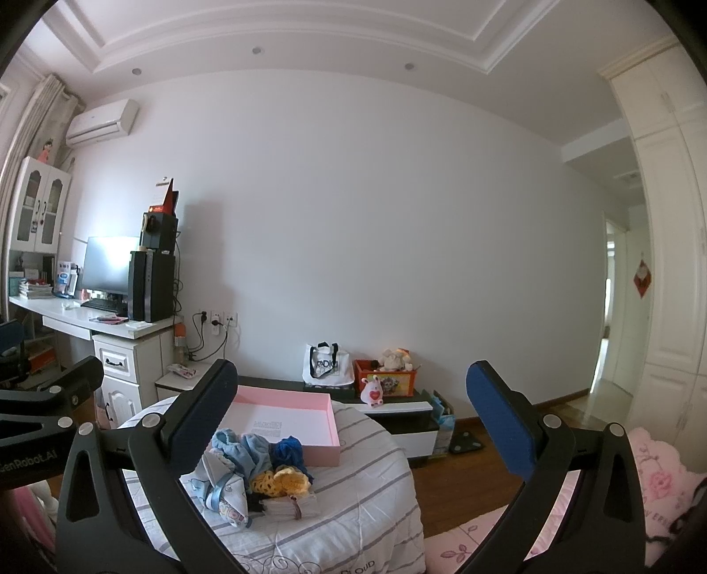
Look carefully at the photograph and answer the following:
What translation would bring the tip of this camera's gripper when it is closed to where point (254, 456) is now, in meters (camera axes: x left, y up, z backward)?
(0.143, -0.221, -0.203)

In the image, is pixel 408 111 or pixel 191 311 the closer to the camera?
pixel 191 311

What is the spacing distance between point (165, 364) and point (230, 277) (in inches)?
27.49

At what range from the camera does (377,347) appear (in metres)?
1.744

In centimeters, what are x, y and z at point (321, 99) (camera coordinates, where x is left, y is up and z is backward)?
(21.1, 142.1, -172.5)

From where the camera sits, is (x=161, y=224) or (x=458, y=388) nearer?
(x=161, y=224)

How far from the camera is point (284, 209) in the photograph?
1.677 metres

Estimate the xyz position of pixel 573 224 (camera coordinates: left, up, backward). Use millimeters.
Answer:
(-2327, 636, -2062)

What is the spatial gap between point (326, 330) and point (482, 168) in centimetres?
175.9

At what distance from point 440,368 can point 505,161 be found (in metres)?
1.835

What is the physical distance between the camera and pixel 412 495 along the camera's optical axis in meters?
0.349

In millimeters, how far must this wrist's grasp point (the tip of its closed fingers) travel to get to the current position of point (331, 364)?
1486

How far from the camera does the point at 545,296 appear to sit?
77.74 inches

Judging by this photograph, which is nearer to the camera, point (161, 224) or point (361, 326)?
point (161, 224)

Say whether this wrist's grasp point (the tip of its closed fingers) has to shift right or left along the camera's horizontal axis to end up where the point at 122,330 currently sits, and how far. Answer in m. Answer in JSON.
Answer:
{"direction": "left", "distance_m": 1.088}

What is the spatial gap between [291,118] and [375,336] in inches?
65.53

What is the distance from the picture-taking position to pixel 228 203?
162.4 centimetres

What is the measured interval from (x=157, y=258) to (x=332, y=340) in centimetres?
119.2

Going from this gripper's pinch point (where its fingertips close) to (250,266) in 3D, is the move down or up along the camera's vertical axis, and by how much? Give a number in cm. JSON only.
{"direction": "up", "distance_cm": 15.6}

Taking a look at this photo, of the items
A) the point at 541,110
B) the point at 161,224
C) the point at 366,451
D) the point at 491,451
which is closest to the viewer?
the point at 366,451

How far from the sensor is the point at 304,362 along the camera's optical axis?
156.9 cm

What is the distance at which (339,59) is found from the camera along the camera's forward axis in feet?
5.258

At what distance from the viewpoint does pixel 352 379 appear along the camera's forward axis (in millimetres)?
1539

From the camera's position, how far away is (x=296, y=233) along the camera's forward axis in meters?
1.685

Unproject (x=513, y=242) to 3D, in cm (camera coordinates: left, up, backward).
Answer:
(-134.8, 35.4, -192.3)

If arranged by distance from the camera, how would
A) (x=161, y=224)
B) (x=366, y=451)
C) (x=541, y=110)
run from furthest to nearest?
(x=541, y=110), (x=161, y=224), (x=366, y=451)

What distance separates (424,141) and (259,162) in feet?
4.047
